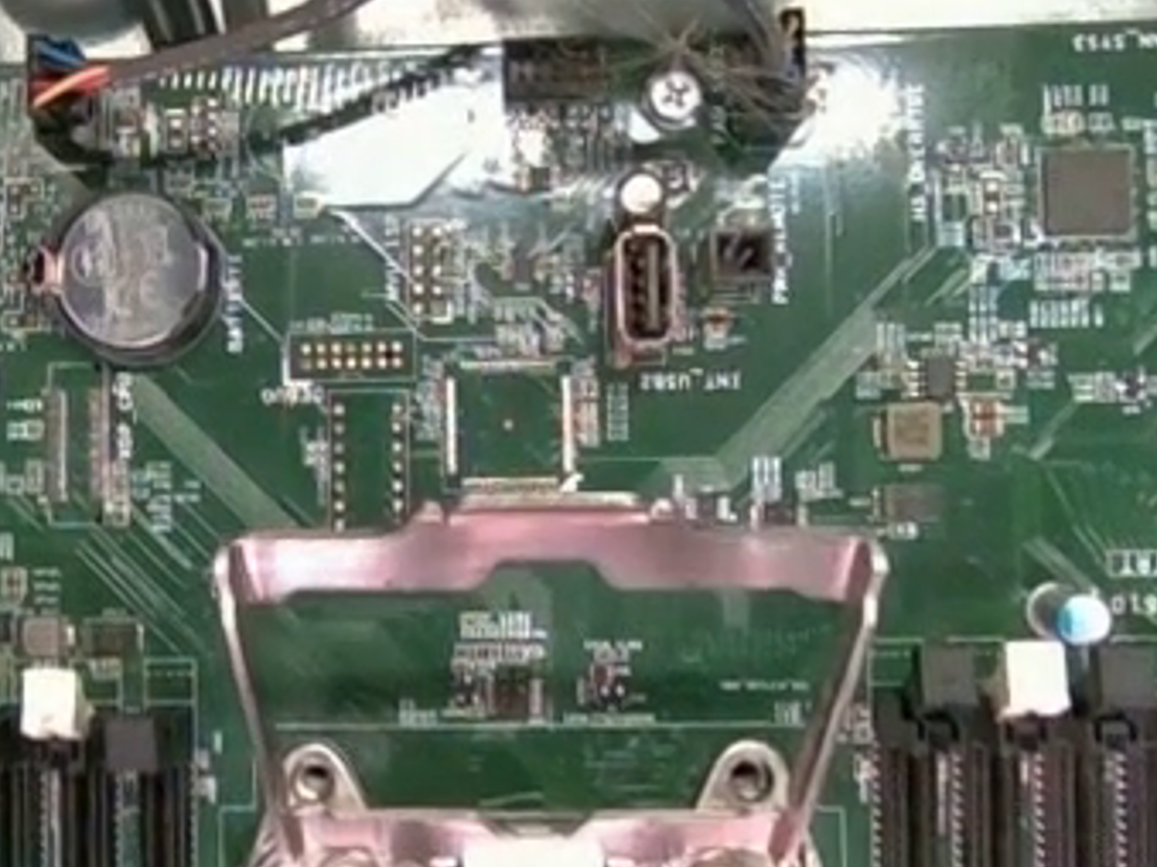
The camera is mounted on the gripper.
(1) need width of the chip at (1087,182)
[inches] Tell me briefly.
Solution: From the image, the width of the chip at (1087,182) is estimated at 0.4 inches.
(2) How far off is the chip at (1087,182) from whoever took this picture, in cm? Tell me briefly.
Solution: From where the picture was taken, the chip at (1087,182) is about 17.1 centimeters away.
